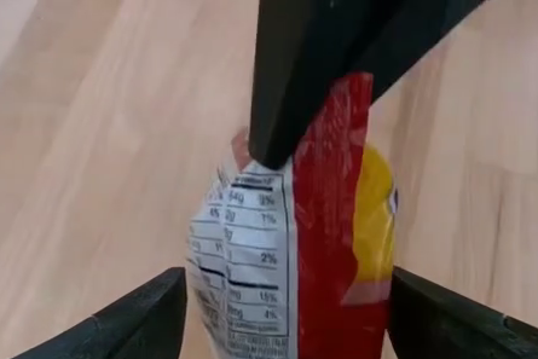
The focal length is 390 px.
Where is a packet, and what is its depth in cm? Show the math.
Location: (290, 237)
Opposite edges: (189, 254), (391, 254)
Span in pixels = 391 - 189 = 202 px
Actual span ≈ 4.4 cm
Depth = focal length × actual span / span in pixels = 390 × 4.4 / 202 = 8.5 cm
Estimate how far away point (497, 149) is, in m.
0.245
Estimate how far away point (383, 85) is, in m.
0.073
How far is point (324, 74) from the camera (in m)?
0.068
